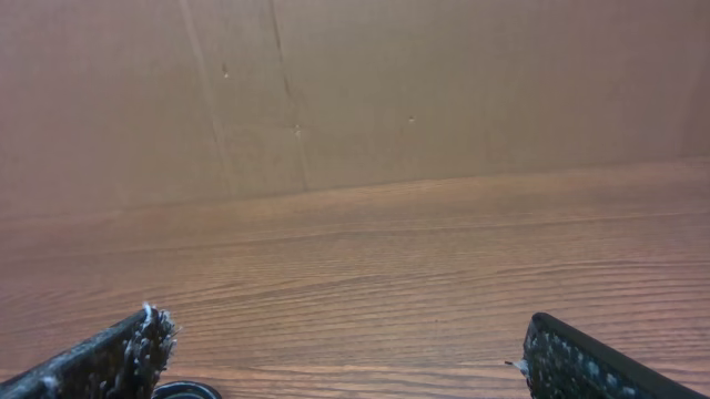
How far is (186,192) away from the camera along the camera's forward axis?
2.253 ft

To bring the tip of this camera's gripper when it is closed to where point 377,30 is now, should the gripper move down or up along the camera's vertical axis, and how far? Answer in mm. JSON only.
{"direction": "up", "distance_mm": 286}

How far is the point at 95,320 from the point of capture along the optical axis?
1.338ft

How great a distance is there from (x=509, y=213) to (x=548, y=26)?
27.6 centimetres

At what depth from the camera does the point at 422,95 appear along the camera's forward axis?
22.41 inches

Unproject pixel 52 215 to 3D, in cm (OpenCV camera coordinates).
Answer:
(-62.3, 3.7, 74.2)

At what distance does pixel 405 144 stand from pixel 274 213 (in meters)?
0.247

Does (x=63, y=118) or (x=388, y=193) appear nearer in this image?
(x=388, y=193)

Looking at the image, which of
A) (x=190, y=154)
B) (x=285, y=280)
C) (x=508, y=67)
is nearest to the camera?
(x=285, y=280)

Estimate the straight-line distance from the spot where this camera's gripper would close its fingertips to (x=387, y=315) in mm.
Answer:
270

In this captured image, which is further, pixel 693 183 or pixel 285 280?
pixel 693 183

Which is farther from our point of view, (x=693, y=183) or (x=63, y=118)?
(x=63, y=118)

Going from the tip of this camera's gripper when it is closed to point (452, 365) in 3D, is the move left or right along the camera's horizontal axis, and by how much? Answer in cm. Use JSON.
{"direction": "right", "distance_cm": 8.1}

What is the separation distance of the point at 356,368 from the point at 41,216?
80.1 cm

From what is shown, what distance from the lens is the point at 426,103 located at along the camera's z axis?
1.881 feet

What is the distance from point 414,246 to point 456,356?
6.66 inches

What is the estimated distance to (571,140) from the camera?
57.2cm

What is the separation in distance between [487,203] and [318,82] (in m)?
0.321

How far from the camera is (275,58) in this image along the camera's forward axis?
568 millimetres

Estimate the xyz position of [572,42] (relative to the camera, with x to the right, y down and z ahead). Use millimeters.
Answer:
(320, -225, 516)

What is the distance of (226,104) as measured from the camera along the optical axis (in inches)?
23.97

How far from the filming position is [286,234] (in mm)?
525

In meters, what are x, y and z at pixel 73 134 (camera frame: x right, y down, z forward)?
(-0.516, -0.118, 0.661)

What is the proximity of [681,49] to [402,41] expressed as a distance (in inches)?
15.45

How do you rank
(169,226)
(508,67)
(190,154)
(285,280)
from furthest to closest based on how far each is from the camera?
(190,154) → (169,226) → (508,67) → (285,280)

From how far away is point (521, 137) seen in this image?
0.580 meters

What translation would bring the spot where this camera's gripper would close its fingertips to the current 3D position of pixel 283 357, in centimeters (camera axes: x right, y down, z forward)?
(-6.1, 10.9, 22.8)
